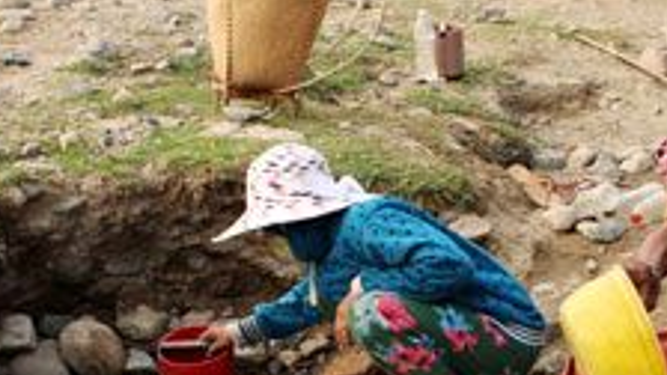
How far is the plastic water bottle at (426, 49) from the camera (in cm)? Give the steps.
Endpoints: (423, 8), (427, 82)
True span ≈ 37.2 cm
Span in the image = √((427 − 423)² + (82 − 8)²) = 74 px
Focal length ≈ 1250 px
Distance = focal length × true span ÷ span in the image = 1250 × 37.2 ÷ 74 = 628.4 cm
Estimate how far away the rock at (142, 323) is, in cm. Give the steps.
Endpoints: (114, 324), (170, 324)
True span ≈ 23.3 cm
Span in the image = 170 − 114 = 56 px
Distance = focal length × true span ÷ span in the image = 1250 × 23.3 ÷ 56 = 520.1 cm
